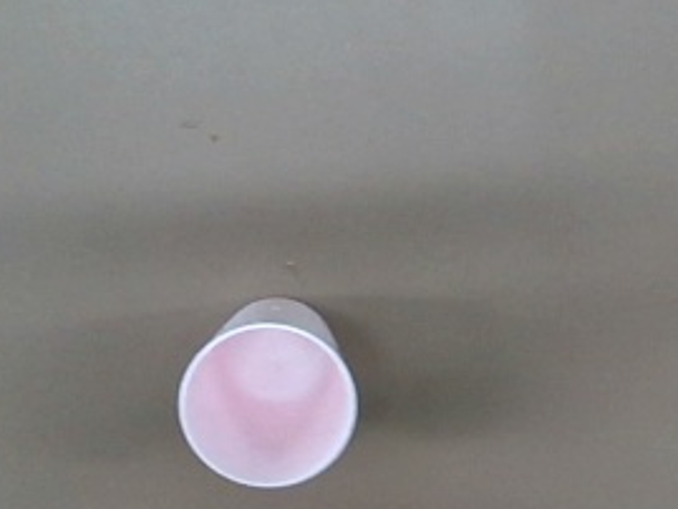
How far does the camera sit from the spot at pixel (381, 11)? Measure in millimeters. Answer: 464 millimeters.
What distance is the spot at pixel (104, 306) from the camera at? Measure in millimeters. Answer: 495 millimeters.
Checking: how far is the spot at pixel (64, 396) from the spot at pixel (56, 492)? Measure in millimeters. Answer: 55 millimeters.
What's the spatial distance between the spot at pixel (212, 157) and the spot at pixel (104, 306)? Measure in millimeters. Answer: 94 millimeters.
How far is the spot at pixel (56, 492) from where the picture was taken? Measure in millimeters. Answer: 518 millimeters.
Need depth of the spot at pixel (142, 18) from the camera. Measure in millimeters. Answer: 463 millimeters.
Estimate the true distance between the spot at pixel (142, 18) and the spot at pixel (64, 23). Measure in millimeters. Answer: 36 millimeters.
Guess how far the spot at pixel (64, 396) is from the lens. Measure in millimeters. Answer: 506 millimeters.
